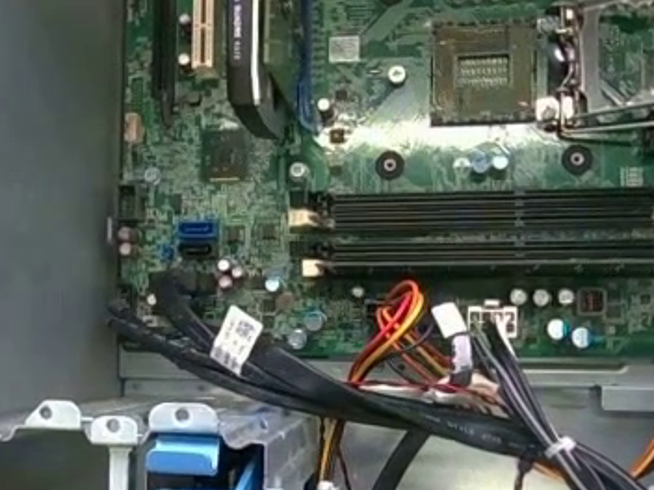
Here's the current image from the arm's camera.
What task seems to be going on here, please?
Someone or a robot seems to be working on the inside of a desktop computer, perhaps assembling it or taking it apart.
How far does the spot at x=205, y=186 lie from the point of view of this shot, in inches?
12.9 inches
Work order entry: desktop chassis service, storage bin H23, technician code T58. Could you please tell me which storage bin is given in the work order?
The storage bin given is H23.
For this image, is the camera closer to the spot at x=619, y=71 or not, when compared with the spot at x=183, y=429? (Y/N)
N
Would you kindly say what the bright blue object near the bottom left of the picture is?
It is a blue piece, apparently plastic, set in a grey metal frame.
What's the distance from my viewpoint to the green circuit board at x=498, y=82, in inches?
12.5 inches
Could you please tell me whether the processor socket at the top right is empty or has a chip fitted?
The processor socket looks empty, with no chip fitted.
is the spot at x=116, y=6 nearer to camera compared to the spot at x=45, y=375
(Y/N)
N
